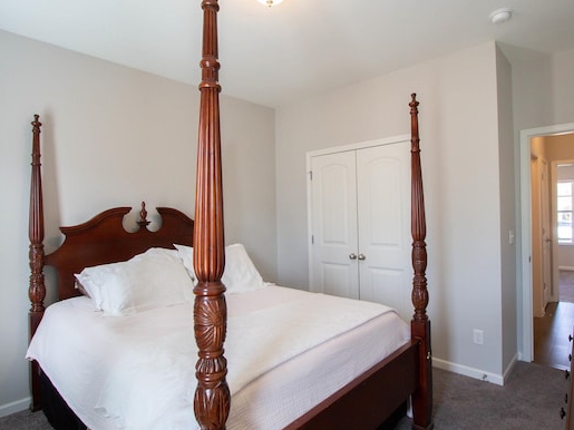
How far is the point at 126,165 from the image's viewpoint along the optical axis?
9.53ft

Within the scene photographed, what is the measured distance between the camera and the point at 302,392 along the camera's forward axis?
4.60 ft

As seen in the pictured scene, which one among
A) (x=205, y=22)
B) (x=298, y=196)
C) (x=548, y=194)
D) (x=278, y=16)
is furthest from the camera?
(x=548, y=194)

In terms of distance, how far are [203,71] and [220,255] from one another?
0.52 metres

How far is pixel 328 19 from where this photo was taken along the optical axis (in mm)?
2236

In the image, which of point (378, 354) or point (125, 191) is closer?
point (378, 354)

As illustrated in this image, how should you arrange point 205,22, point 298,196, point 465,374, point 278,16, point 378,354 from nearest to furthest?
point 205,22 → point 378,354 → point 278,16 → point 465,374 → point 298,196

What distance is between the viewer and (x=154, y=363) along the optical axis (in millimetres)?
1406

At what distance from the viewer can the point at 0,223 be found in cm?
233

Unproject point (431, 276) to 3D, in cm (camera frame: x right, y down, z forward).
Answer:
(123, 52, 292)

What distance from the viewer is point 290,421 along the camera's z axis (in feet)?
4.33

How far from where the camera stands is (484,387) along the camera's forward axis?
2.54m

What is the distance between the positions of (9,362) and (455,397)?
3.03 meters

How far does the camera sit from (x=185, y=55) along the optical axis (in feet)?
8.98

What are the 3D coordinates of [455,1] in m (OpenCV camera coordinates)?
(1.00, -1.27, 2.05)

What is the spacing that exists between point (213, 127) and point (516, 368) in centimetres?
316

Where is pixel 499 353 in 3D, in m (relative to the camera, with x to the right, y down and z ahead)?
(1.61, 1.05, 2.58)

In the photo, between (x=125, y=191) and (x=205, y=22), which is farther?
(x=125, y=191)

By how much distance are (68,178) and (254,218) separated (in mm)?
1795

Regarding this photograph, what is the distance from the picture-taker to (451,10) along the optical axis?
7.04 ft

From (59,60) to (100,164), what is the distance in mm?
766

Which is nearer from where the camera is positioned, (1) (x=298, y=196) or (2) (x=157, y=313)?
(2) (x=157, y=313)

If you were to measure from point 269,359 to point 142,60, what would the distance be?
2.52 meters
